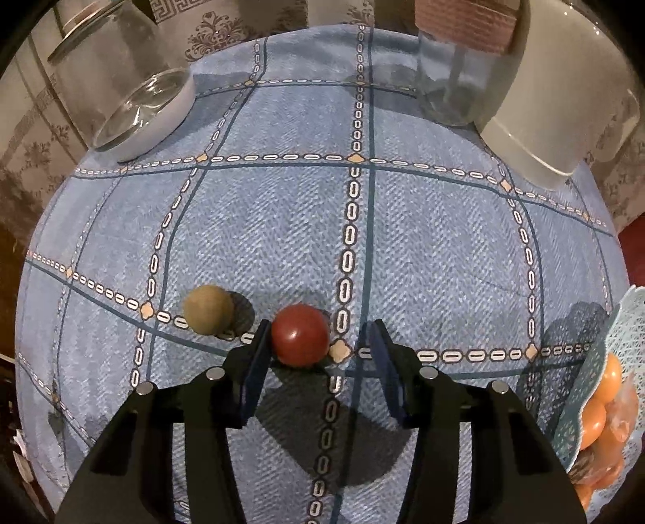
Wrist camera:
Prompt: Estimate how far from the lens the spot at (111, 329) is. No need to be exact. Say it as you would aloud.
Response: Five inches

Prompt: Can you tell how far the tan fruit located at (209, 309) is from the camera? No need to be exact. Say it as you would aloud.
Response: Four inches

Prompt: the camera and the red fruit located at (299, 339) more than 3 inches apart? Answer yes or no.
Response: Yes

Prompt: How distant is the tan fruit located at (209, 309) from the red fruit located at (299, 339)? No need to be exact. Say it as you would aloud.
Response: Two inches

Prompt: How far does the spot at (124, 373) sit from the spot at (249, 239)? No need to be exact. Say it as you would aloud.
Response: Five inches

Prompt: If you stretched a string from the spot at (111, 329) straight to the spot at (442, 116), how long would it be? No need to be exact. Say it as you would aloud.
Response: Thirteen inches

